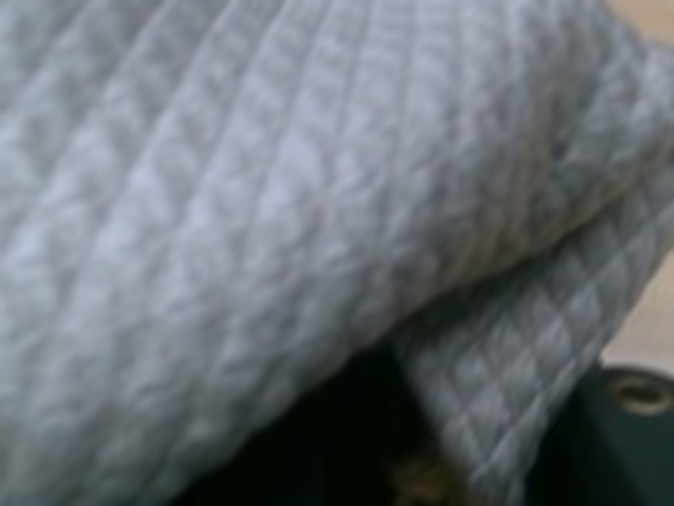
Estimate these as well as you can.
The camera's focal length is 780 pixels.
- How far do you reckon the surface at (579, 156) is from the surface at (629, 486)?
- Somewhere around 2.9 centimeters.
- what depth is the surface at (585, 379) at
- Approximately 7.8 centimeters.
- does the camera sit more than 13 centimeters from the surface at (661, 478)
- No.
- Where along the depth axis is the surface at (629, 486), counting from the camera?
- 6.3 centimeters from the camera.
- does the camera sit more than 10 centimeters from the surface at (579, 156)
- No.
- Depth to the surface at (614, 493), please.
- 6.5 centimeters.
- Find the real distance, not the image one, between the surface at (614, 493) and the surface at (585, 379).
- 1.5 centimeters
